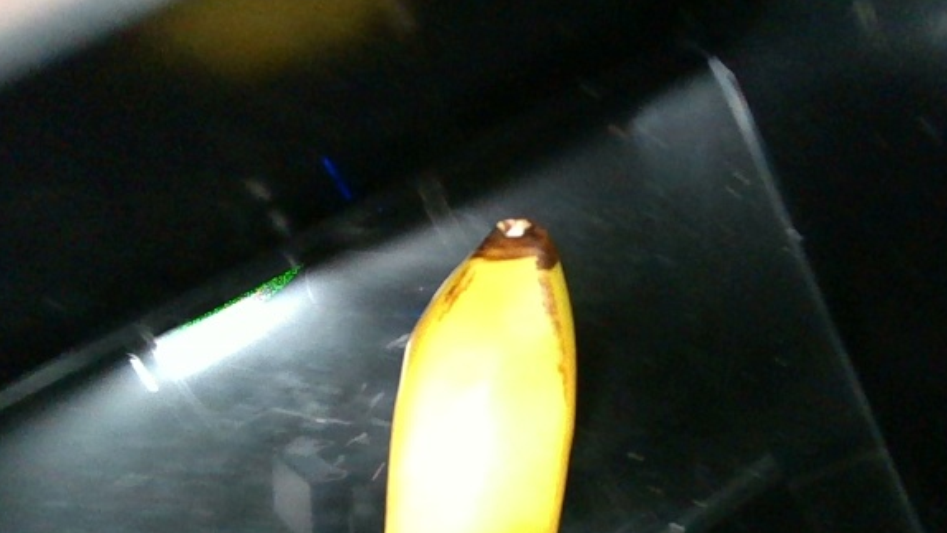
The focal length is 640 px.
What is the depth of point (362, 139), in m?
0.145
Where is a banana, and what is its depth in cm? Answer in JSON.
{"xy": [485, 398], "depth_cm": 11.5}
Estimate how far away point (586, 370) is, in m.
0.169
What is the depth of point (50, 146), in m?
0.098
